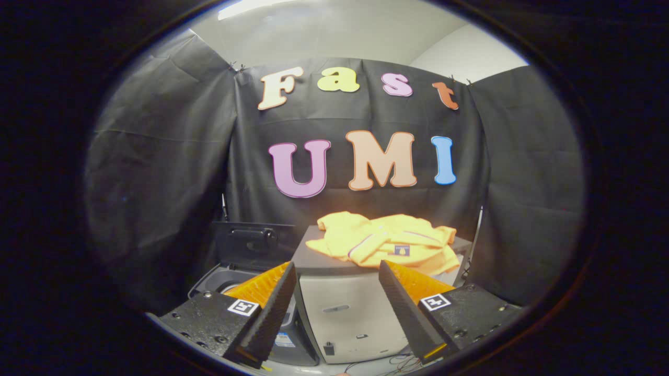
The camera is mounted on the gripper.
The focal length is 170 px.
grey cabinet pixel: column 350, row 308
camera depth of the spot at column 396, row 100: 73 cm.
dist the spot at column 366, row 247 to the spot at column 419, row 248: 9 cm.
